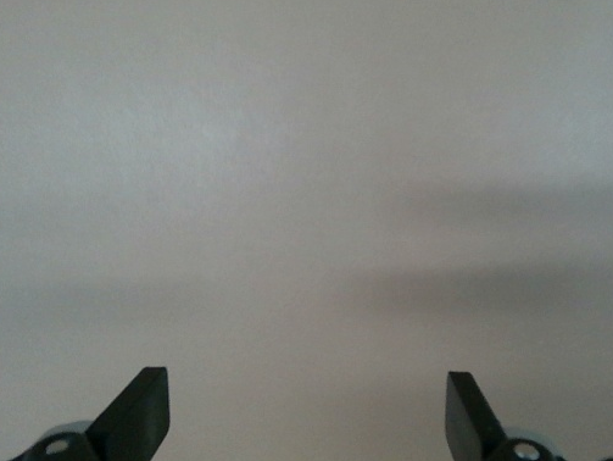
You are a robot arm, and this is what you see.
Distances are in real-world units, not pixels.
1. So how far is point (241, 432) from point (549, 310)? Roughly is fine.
306 mm
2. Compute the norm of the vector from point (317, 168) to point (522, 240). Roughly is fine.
193 mm
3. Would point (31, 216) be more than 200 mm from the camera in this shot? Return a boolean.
true
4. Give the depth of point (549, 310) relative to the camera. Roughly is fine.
415 mm
